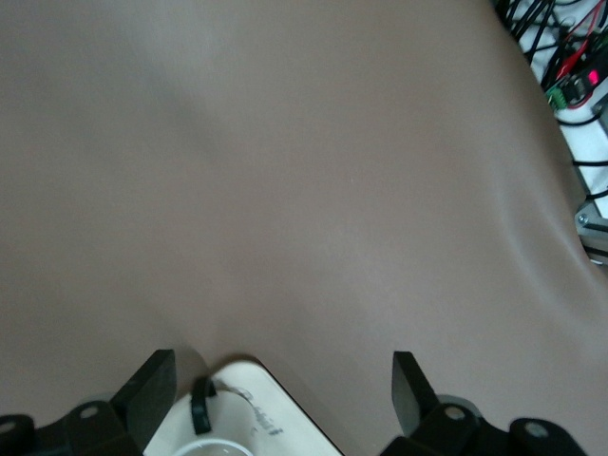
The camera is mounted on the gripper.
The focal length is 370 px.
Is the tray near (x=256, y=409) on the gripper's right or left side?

left

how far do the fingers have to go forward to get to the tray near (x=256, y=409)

257 mm

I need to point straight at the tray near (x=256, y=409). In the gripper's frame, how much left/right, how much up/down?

50 mm to the left and 173 mm down

